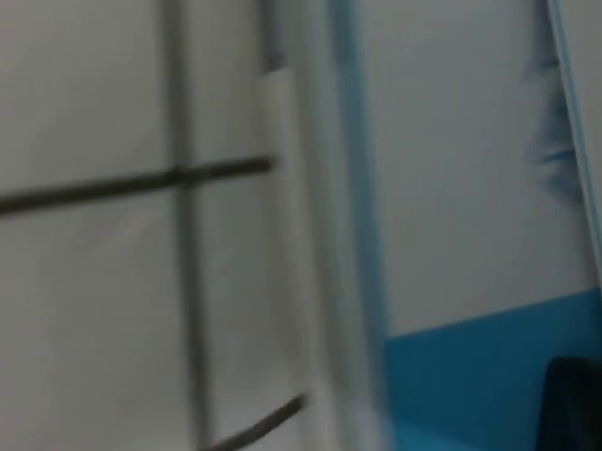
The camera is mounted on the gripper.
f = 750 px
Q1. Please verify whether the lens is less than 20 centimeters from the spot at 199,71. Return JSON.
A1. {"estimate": true}

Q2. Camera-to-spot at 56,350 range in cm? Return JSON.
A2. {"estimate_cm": 13.1}

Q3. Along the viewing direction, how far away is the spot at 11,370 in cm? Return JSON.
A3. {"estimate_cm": 12.5}

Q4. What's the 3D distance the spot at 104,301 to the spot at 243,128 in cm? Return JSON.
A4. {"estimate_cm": 5.1}

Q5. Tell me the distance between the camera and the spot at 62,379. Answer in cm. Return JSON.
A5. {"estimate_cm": 13.1}

